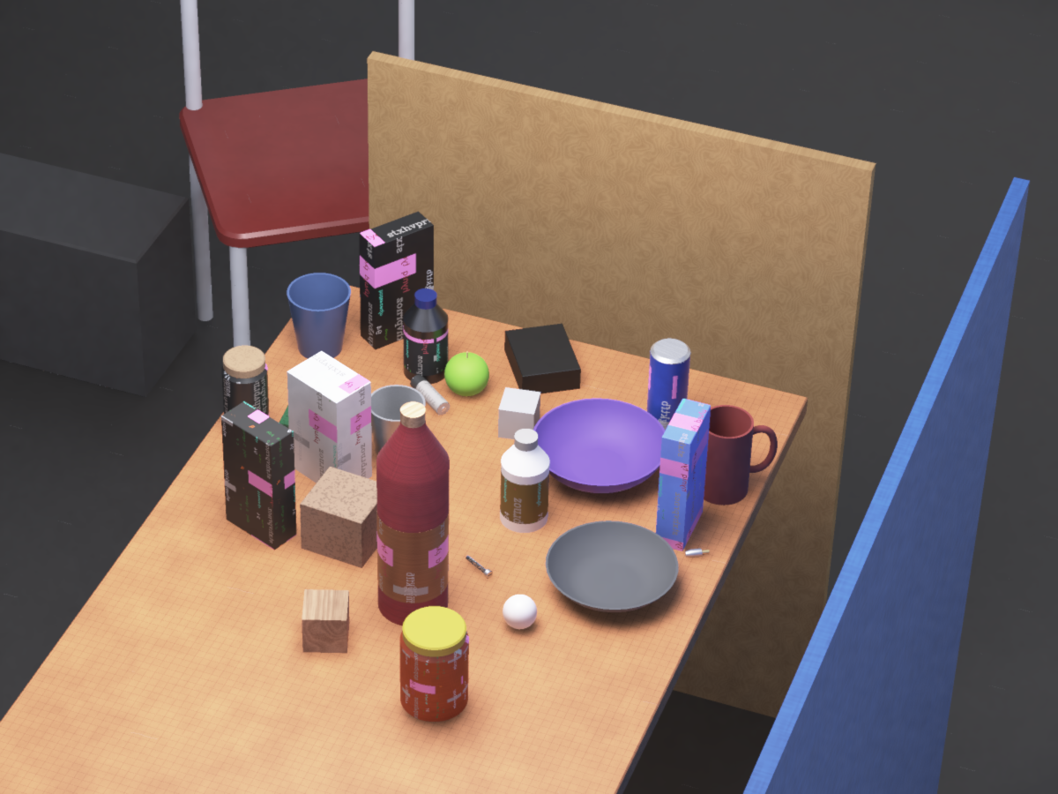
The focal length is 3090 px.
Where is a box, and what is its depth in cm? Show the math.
Position in the image: (393, 275)
Opposite edges: (359, 281), (433, 280)
Span in pixels = √((433 − 359)² + (281 − 280)²) = 74 px
Actual span ≈ 10.7 cm
Depth = focal length × actual span / span in pixels = 3090 × 10.7 / 74 = 446.8 cm
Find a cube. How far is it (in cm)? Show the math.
Position in the image: (325, 621)
Opposite edges: (325, 590), (325, 652)
Span in pixels = 652 − 590 = 62 px
Actual span ≈ 7.5 cm
Depth = focal length × actual span / span in pixels = 3090 × 7.5 / 62 = 373.8 cm
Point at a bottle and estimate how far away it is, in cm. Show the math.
Position in the image: (525, 484)
Opposite edges: (501, 480), (549, 481)
Span in pixels = √((549 − 501)² + (481 − 480)²) = 48 px
Actual span ≈ 6.1 cm
Depth = focal length × actual span / span in pixels = 3090 × 6.1 / 48 = 392.7 cm
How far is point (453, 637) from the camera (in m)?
3.645
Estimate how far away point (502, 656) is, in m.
3.798
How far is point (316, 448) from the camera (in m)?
4.005
